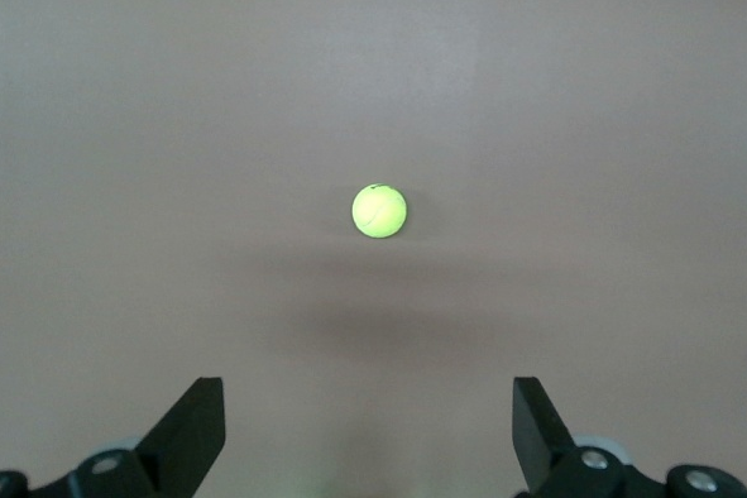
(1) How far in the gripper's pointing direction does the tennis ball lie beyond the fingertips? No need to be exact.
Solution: 17 in
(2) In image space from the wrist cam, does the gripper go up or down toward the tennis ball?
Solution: up
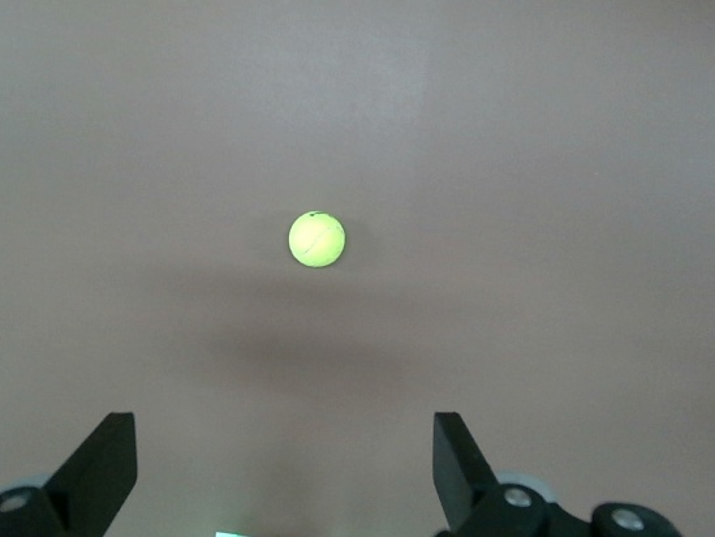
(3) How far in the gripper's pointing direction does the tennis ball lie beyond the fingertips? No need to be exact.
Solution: 17 in
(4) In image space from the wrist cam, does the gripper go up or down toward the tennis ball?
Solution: up
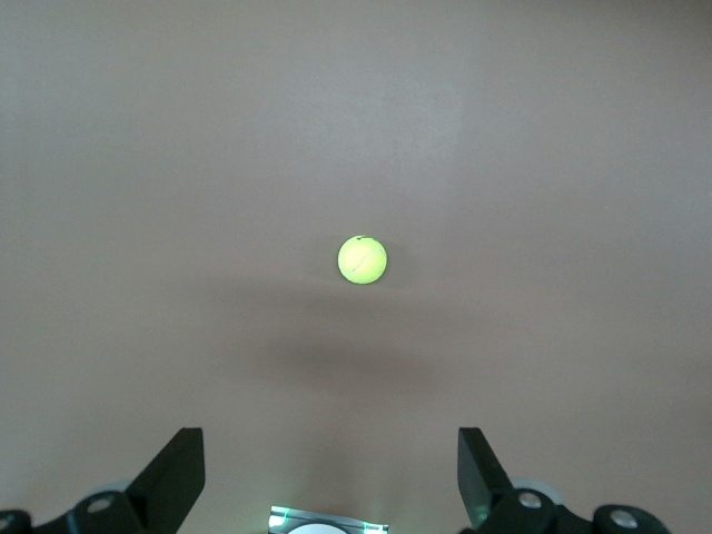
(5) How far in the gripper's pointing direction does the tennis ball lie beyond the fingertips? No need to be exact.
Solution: 16 in
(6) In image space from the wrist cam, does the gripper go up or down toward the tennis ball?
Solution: up
